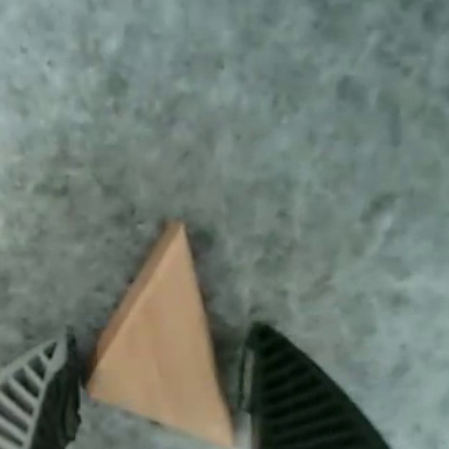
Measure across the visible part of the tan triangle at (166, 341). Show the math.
Physical size ≈ 2.1 cm
Endpoints: (96, 359), (208, 332)
Size in pixels = √((208 - 96)² + (359 - 332)²) = 115 px
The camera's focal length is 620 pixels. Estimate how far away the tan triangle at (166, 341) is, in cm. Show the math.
Distance from the camera = focal length × physical size / size in pixels = 620 × 2.1 / 115 = 11.3 cm
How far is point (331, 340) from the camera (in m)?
0.12
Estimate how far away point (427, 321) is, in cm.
12.5
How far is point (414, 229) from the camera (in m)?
0.12
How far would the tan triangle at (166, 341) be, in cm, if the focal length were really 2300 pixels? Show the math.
Distance from the camera = focal length × physical size / size in pixels = 2300 × 2.1 / 115 = 42.0 cm
